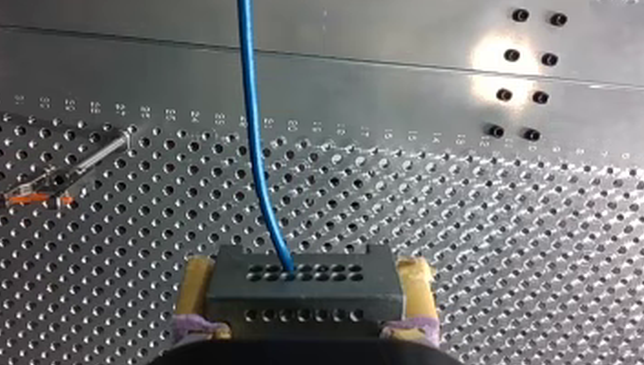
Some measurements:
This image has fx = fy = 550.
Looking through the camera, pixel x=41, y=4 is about 41.6 centimeters away.
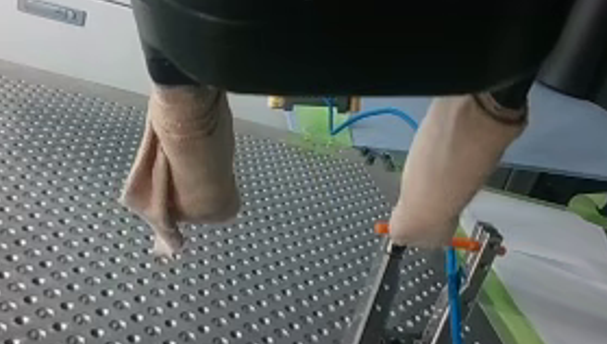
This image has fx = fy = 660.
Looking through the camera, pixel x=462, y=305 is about 20.0 centimeters away.
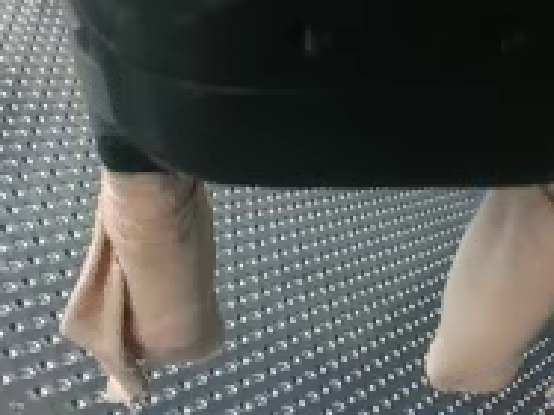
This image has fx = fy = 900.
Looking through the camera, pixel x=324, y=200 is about 80.4 centimeters away.
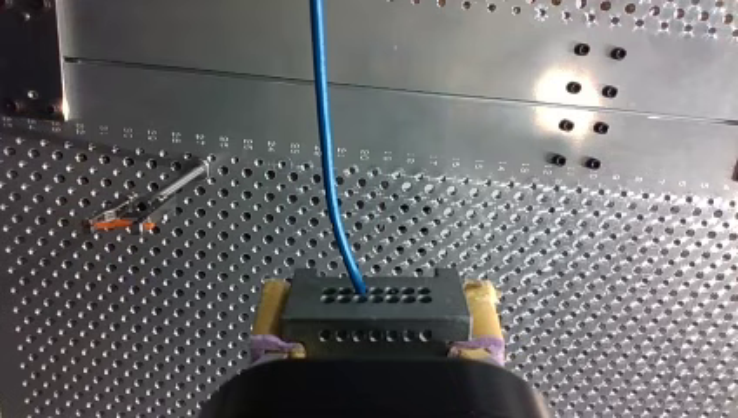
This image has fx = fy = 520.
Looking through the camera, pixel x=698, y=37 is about 42.5 centimeters away.
